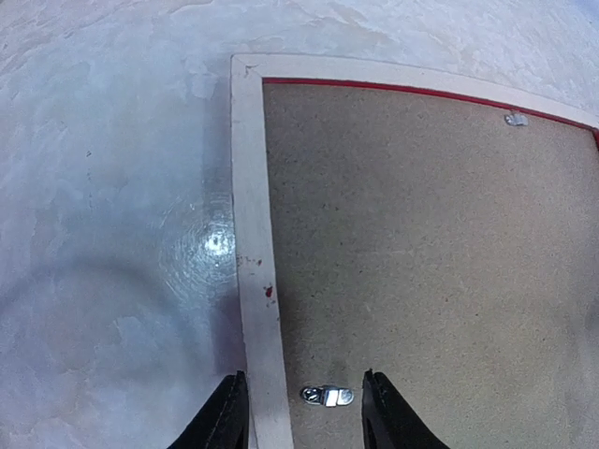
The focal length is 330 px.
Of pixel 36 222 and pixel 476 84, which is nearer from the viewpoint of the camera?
pixel 36 222

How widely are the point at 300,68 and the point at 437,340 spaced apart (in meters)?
0.152

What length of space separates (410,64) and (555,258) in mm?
162

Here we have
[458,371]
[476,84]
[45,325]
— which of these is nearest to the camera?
[45,325]

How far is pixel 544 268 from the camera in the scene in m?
0.169

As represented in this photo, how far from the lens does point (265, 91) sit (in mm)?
153

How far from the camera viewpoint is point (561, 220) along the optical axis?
18.0 cm

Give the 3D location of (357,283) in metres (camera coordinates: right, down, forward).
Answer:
(0.026, 0.026, 0.146)

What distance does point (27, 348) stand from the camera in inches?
4.66

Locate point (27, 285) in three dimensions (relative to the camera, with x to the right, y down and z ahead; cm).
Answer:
(-13.7, 3.0, 12.5)

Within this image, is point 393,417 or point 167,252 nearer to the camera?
point 393,417

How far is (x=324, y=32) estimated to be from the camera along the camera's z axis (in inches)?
7.24

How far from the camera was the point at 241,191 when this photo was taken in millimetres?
135

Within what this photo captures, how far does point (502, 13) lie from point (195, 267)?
34.9 centimetres

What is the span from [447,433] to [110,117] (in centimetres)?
24.5

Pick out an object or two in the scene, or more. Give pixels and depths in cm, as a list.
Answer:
- small metal turn clip [328, 397]: 13.1 cm

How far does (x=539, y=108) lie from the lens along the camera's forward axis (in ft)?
0.621

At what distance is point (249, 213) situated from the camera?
13.4 centimetres
